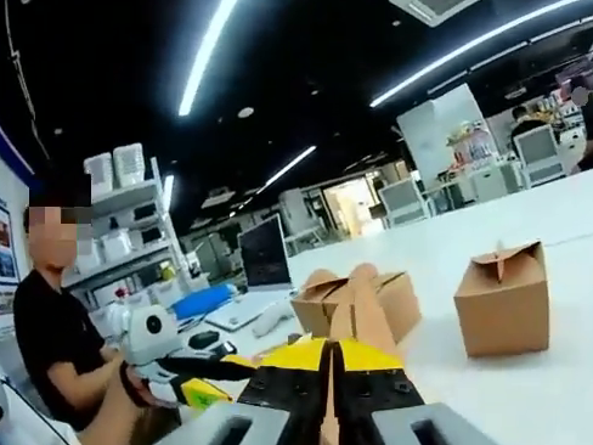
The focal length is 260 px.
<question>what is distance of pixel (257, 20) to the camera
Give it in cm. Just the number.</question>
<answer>172.3</answer>
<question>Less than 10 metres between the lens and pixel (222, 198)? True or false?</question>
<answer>True</answer>
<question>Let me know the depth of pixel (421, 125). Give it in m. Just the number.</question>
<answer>4.600</answer>
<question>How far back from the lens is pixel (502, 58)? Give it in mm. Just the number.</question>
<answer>2861</answer>
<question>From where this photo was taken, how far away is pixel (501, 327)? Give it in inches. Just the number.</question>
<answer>6.6</answer>
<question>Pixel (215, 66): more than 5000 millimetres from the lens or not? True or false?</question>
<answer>False</answer>
